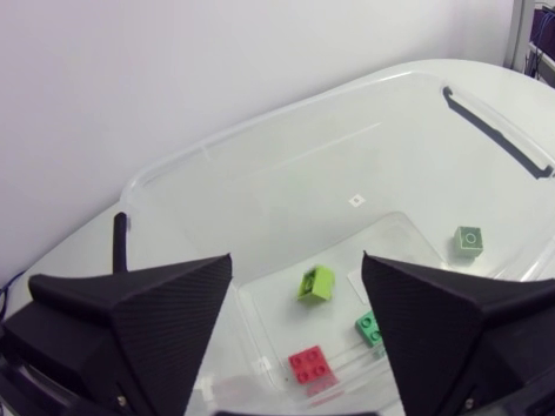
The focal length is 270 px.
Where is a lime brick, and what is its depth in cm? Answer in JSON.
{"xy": [315, 283], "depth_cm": 24.7}
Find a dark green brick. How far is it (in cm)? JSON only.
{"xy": [470, 240], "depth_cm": 26.0}
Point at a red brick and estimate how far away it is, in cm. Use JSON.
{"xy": [312, 364], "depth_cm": 20.6}
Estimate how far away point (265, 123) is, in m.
0.189
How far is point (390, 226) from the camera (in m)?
0.312
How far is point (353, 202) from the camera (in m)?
0.279
